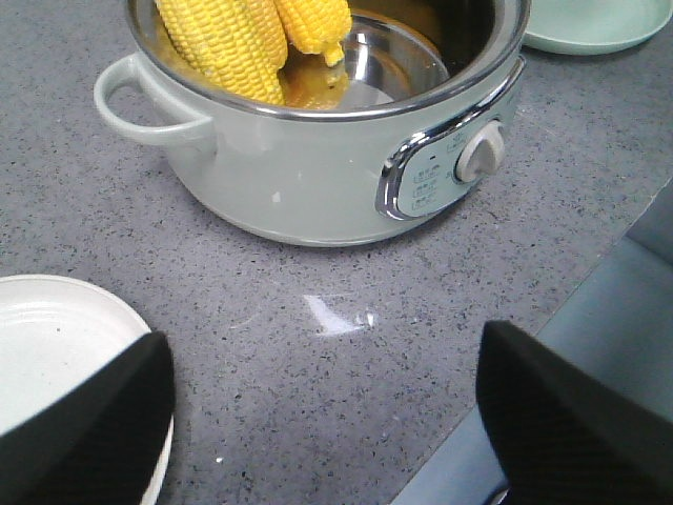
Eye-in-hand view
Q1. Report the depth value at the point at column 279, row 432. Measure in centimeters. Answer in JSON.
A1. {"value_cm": 30.1}

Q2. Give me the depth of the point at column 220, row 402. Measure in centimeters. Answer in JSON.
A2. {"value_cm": 31.1}

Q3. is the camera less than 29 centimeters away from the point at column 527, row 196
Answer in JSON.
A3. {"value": false}

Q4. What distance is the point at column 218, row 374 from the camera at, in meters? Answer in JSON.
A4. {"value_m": 0.320}

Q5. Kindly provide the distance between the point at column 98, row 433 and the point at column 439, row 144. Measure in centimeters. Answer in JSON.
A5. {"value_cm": 23.2}

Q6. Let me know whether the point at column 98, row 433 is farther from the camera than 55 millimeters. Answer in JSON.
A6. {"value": true}

